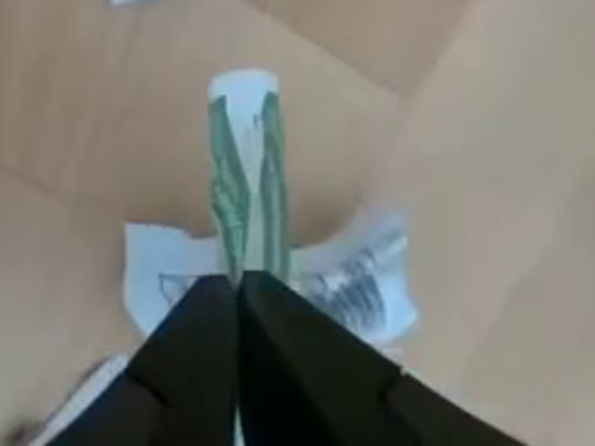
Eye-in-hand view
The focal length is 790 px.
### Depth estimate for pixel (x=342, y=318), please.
0.156 meters

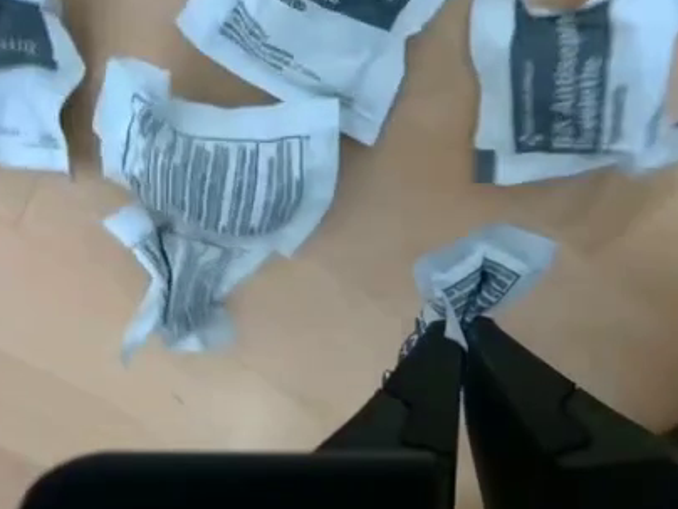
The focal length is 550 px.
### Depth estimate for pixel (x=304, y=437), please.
0.183 meters

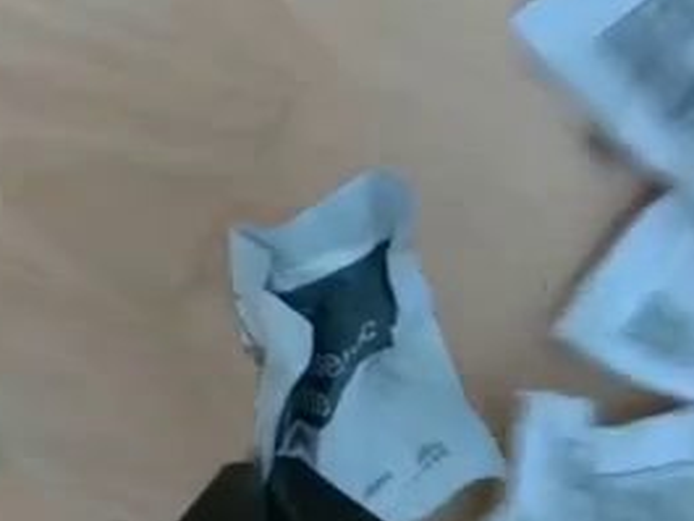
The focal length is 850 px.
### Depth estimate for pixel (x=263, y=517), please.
0.084 meters

